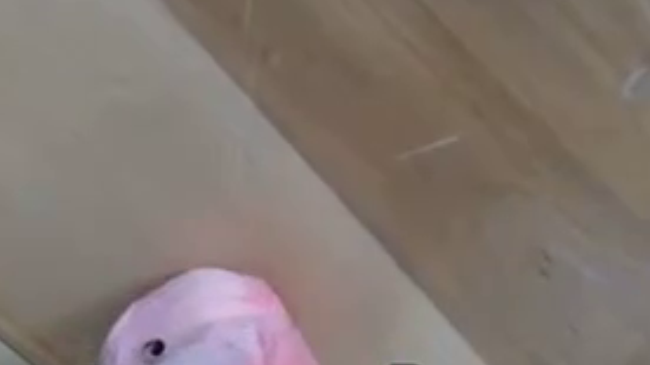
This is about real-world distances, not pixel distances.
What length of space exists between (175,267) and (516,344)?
0.05 meters

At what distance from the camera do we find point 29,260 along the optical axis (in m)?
0.10

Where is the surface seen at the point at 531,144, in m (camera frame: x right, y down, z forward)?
(0.025, -0.004, 0.105)

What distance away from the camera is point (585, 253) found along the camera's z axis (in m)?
0.11

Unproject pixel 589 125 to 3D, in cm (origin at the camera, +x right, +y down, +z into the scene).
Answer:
(3.2, -0.7, 10.5)

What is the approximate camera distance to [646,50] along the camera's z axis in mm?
101

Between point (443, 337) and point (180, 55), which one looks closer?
point (180, 55)

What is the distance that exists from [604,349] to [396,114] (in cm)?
5.1

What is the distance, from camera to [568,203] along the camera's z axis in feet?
0.36

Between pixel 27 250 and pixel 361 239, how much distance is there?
0.05 metres

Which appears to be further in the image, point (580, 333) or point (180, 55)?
point (580, 333)

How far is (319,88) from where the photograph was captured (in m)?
0.10

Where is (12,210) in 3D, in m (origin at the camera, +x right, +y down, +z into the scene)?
(-0.042, 0.004, 0.098)

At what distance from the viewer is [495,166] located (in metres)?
0.10

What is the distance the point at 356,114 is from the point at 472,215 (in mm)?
22

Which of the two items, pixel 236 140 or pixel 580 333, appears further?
pixel 580 333

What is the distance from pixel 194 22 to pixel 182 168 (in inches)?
0.74

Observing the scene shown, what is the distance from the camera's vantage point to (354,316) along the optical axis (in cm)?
11.3

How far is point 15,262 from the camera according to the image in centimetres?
10.1

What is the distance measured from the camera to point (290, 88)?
0.10 meters
